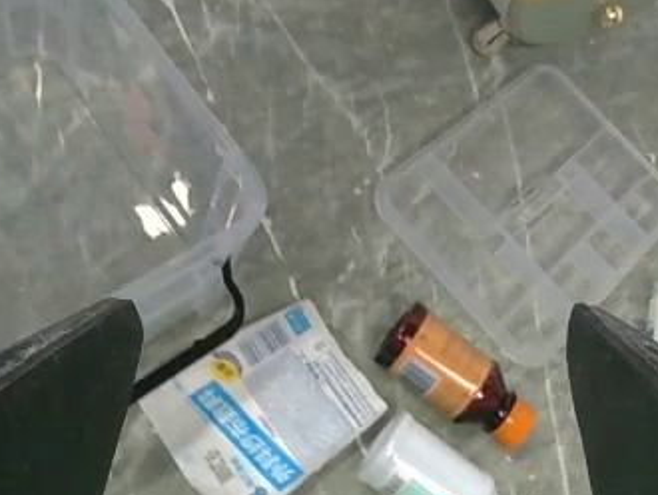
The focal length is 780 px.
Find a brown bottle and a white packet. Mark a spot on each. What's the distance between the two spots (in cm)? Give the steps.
Brown bottle: at (447, 370), depth ≈ 44.7 cm
White packet: at (274, 404), depth ≈ 43.2 cm
Difference across the image ≈ 9.8 cm
Depth difference = 44.7 - 43.2 = 1.5 cm
Straight-line distance = sqrt(difference across the image^2 + depth difference^2) = sqrt(9.8^2 + 1.5^2) = 9.9 cm
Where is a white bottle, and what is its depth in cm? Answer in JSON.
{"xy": [411, 468], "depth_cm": 41.5}
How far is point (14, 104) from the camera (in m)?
0.477
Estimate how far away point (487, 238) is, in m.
0.546
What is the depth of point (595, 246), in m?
0.573
